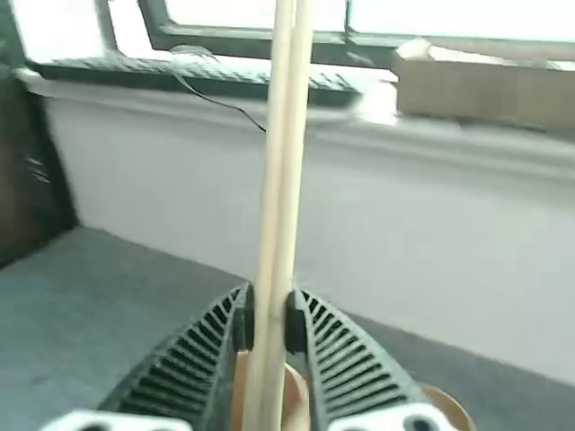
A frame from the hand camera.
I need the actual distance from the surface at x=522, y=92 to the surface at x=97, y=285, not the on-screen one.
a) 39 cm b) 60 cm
b

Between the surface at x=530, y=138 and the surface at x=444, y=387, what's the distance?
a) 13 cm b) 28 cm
b

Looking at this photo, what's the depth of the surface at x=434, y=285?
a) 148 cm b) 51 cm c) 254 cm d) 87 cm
b

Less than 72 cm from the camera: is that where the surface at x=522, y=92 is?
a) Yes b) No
a

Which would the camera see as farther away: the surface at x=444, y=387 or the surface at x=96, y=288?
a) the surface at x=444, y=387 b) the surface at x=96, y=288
b

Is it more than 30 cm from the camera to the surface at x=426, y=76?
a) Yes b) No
a

